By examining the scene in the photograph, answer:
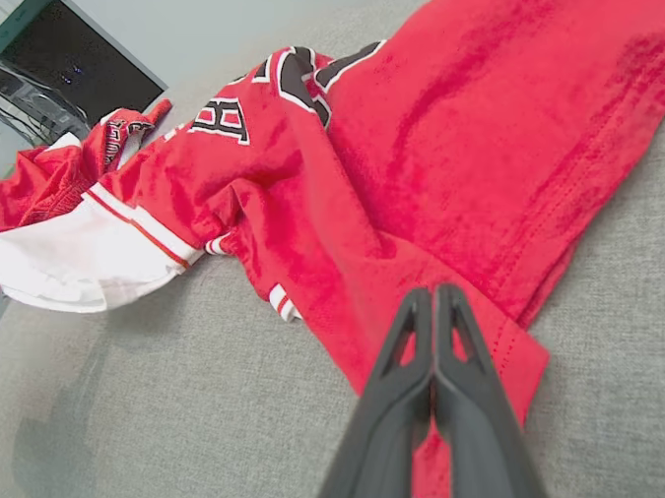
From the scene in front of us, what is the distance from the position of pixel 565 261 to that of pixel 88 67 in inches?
71.99

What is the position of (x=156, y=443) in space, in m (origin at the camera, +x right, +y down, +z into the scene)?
(-0.089, 0.100, 0.267)

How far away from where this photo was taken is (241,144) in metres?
0.280

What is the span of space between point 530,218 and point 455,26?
0.306ft

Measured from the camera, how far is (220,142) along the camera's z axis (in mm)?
293

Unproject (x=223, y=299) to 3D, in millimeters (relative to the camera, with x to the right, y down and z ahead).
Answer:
(-58, 28, 279)

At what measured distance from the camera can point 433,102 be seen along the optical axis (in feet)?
0.646

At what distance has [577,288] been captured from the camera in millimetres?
148

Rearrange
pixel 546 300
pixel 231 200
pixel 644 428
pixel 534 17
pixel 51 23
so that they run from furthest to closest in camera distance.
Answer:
pixel 51 23 > pixel 231 200 > pixel 534 17 > pixel 546 300 > pixel 644 428

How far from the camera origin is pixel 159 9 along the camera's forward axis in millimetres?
933

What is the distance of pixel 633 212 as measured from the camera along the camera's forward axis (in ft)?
0.483

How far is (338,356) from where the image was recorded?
0.190 metres

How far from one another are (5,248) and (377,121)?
9.09 inches

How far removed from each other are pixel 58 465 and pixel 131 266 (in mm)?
135

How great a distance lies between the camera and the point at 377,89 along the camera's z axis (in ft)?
0.682

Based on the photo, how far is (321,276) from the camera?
21.9 cm

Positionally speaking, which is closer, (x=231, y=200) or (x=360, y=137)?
(x=360, y=137)

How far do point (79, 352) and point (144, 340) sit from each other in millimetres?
83

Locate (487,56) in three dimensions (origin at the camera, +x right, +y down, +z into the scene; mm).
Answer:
(63, -80, 193)

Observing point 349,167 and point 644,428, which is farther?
point 349,167

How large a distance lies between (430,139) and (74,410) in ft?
0.954

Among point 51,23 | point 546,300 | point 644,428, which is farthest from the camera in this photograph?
point 51,23

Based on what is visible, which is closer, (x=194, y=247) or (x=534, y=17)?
(x=534, y=17)
